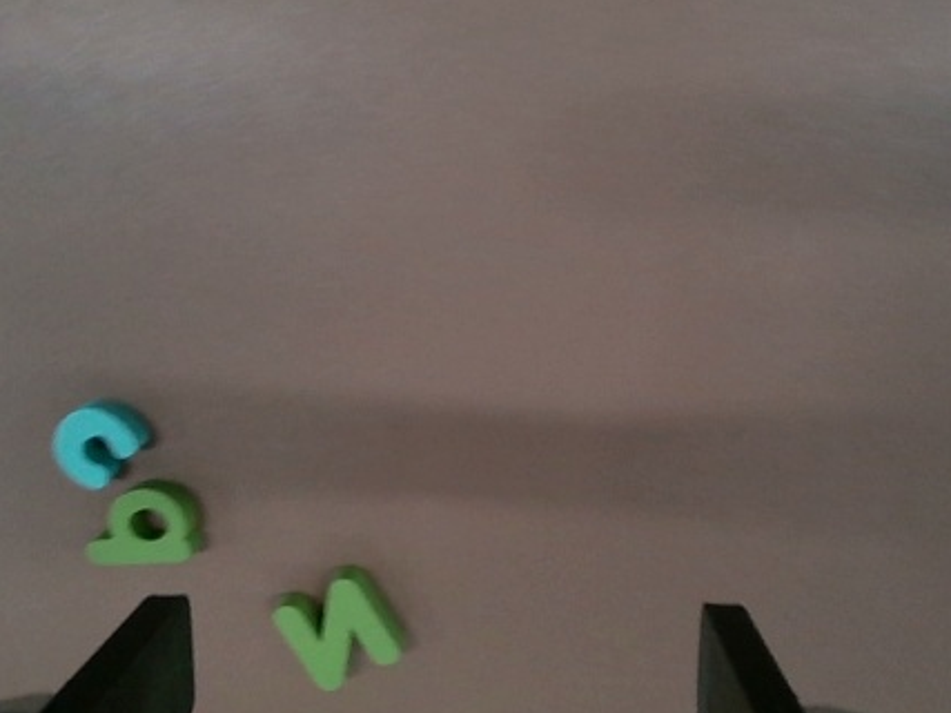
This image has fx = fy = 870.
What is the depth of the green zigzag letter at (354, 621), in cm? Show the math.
Real size ≈ 3.3 cm
Opposite edges: (294, 652), (388, 605)
Apparent size = √((388 − 294)² + (652 − 605)²) = 105 px
Depth = focal length × real size / apparent size = 870 × 3.3 / 105 = 27.3 cm
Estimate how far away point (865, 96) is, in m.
0.220
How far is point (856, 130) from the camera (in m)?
0.223
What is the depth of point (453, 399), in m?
0.248
